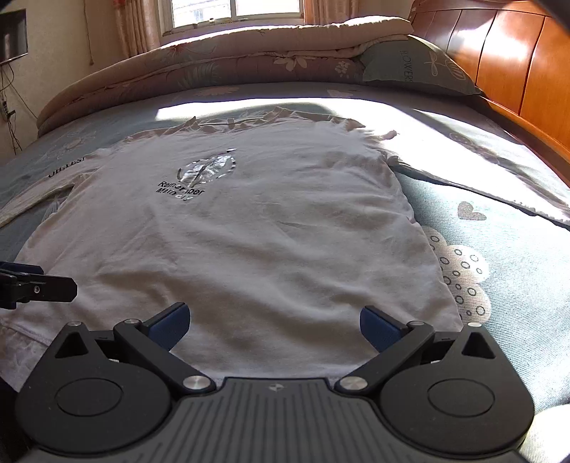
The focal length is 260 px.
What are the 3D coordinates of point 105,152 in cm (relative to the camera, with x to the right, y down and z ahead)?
(-33.2, -18.1, 42.3)

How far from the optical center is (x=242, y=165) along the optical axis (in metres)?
0.322

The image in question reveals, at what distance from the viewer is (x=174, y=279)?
194mm

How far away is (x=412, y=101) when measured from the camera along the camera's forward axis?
604mm

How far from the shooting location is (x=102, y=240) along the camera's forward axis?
234mm

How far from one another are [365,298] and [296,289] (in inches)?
1.94

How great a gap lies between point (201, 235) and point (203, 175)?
0.117 meters

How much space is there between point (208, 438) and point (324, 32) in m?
1.058

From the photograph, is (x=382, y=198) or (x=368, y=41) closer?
(x=382, y=198)

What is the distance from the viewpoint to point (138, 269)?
0.667 feet

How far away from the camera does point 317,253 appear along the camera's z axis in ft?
0.680

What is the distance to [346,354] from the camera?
5.81 inches

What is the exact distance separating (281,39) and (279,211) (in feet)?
2.827

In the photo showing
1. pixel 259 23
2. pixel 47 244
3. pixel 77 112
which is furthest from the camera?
pixel 259 23

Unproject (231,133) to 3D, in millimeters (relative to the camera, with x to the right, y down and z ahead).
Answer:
(-73, -188, 418)

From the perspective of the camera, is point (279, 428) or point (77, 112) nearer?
point (279, 428)

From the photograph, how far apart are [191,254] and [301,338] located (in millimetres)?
112

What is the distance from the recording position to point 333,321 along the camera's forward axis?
0.165 m

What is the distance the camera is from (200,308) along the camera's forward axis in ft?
0.576

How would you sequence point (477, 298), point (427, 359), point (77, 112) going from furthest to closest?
1. point (77, 112)
2. point (477, 298)
3. point (427, 359)

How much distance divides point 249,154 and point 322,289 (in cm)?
23.7

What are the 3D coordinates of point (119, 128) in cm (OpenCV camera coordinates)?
(-40.4, -30.3, 55.8)
